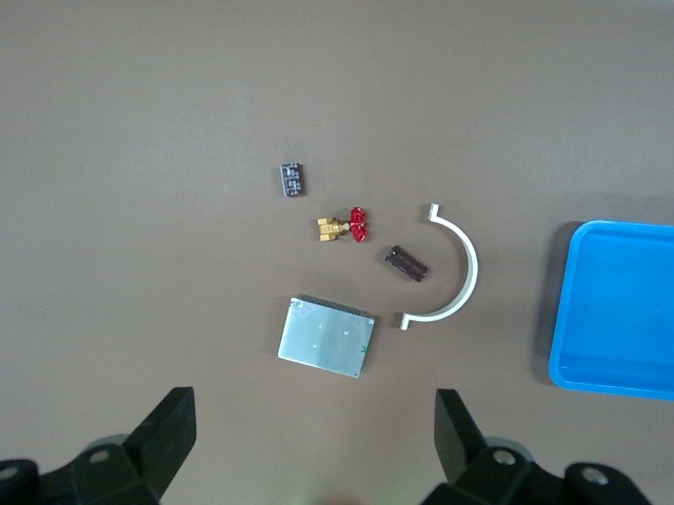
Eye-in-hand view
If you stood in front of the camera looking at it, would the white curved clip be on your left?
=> Yes.
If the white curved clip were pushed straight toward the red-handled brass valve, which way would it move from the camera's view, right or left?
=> Left.
